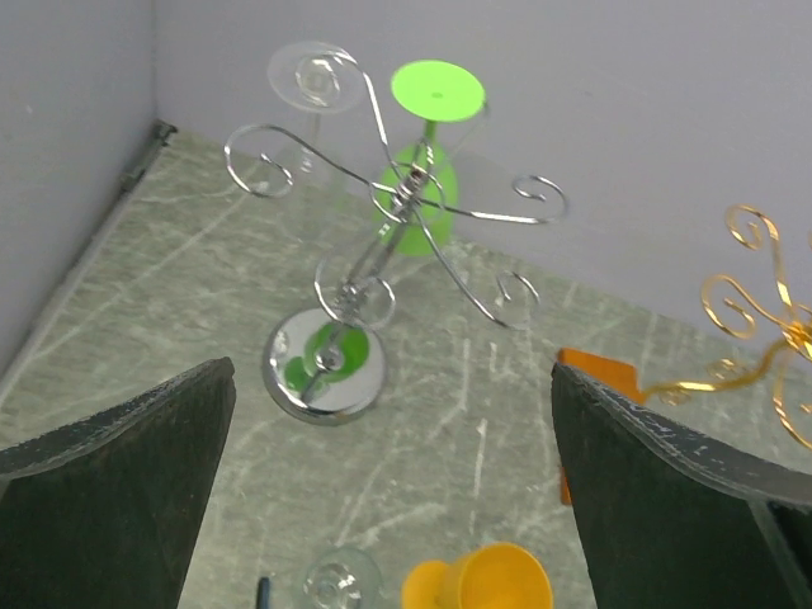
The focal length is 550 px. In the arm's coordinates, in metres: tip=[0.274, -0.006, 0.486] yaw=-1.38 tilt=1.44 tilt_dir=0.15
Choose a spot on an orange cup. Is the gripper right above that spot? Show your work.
Orange cup: at (495, 580)
Spot straight below the gripper: (239, 563)
Gap right in the image ≈ 0.223 m
Gap up in the image ≈ -0.012 m
Image right, in the arm's axes = (cos(yaw), sin(yaw)) = (cos(-1.38), sin(-1.38)) = (0.190, -0.982)
Image up, in the arm's axes = (-sin(yaw), cos(yaw)) = (0.982, 0.190)
Move = gap right · image right + gap up · image up = 0.223 · (0.190, -0.982) + (-0.012) · (0.982, 0.190) = (0.031, -0.221) m
Target = tip + move = (0.274, -0.006) + (0.031, -0.221) = (0.305, -0.227) m
Length of the move = √(0.031² + (-0.221)²) = 0.223 m
Lined up (within 0.02 m)? 0.223 ≥ 0.02, so no
